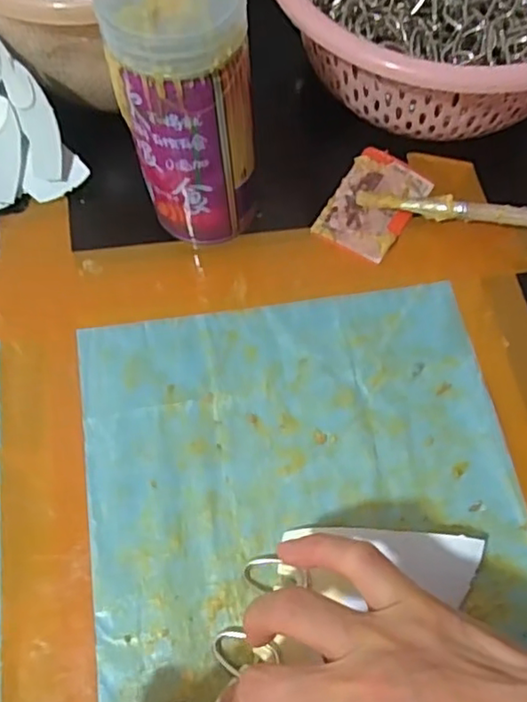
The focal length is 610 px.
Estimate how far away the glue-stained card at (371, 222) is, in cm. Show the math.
Opposite edges: (402, 161), (346, 249)
Physical size ≈ 6.7 cm
Apparent size = √((402 - 346)² + (249 - 161)²) = 104 px
Depth = focal length × physical size / apparent size = 610 × 6.7 / 104 = 39.3 cm
